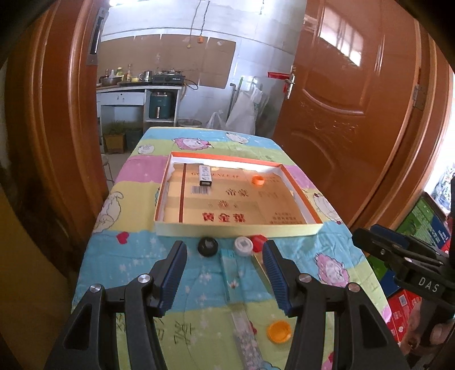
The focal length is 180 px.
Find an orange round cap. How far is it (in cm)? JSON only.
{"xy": [279, 330], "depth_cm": 16.6}
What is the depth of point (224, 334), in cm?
16.0
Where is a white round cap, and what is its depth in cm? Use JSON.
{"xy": [243, 245], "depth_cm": 25.7}
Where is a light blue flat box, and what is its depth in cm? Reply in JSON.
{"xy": [231, 269], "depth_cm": 22.5}
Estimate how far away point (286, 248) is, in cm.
28.0
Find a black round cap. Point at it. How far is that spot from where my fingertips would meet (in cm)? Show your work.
Where the fingertips would meet: pixel (225, 244), depth ≈ 13.1 cm
Black round cap: pixel (208, 246), depth ≈ 24.6 cm
Ahead = object depth − fingertip depth = 24.6 − 13.1 = 11.5 cm
Right of the fingertips ≈ -2.5 cm
Down from the fingertips ≈ 3.4 cm
Total distance = √(ahead² + right² + down²) = √(11.5² + (-2.5)² + 3.4²) = 12.2 cm
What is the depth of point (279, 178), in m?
0.453
